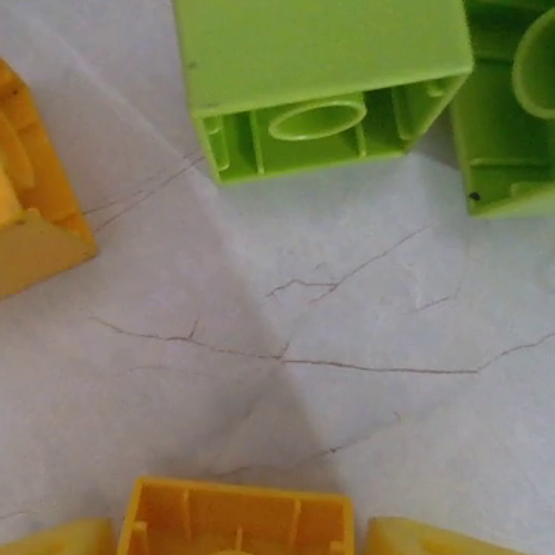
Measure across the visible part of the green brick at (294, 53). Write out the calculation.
Actual size ≈ 3.1 cm
Opposite edges: (184, 69), (467, 30)
Size in the image = √((467 - 184)² + (69 - 30)²) = 286 px
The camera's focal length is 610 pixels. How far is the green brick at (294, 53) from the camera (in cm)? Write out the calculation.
Distance = focal length · actual size / size in the image = 610 · 3.1 / 286 = 6.6 cm
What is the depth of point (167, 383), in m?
0.097
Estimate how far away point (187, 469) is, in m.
0.096
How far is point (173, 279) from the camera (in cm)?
9.7
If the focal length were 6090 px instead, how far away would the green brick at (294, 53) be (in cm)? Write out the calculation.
Distance = focal length · actual size / size in the image = 6090 · 3.1 / 286 = 66.0 cm
